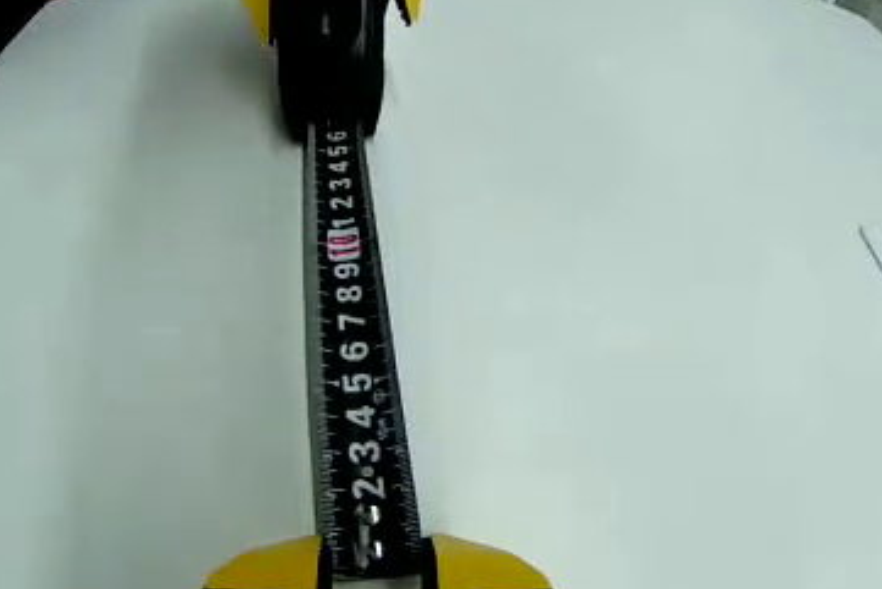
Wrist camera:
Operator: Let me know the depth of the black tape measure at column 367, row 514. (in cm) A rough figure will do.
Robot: It's 12cm away.
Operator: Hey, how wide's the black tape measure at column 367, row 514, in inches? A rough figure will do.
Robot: I'd say 1in.
